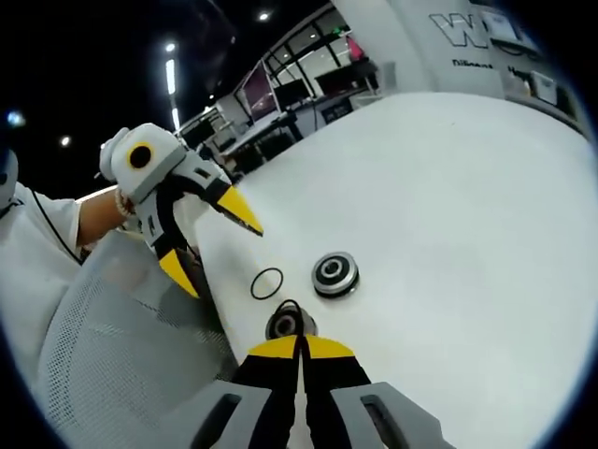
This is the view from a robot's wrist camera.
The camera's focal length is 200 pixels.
[request] The surface at x=242, y=121 is further than the surface at x=259, y=136 by how much, in millimetres? No need to be exact.
[reply] It's 4073 mm farther away.
[request] Tell me the distance from the camera to the surface at x=358, y=98. Measure in millimetres. No need to be exact.
[reply] It's about 1464 mm away.
[request] Which one is closer up, the surface at x=289, y=180 or the surface at x=393, y=189?
[reply] Going with the surface at x=393, y=189.
[request] Could you estimate how far the surface at x=270, y=304 is from the camera, in millimetres? No need to be exact.
[reply] Around 196 mm.
[request] So how far away from us is the surface at x=317, y=77 in this picture, in millimetres? No need to be exact.
[reply] Roughly 2556 mm.
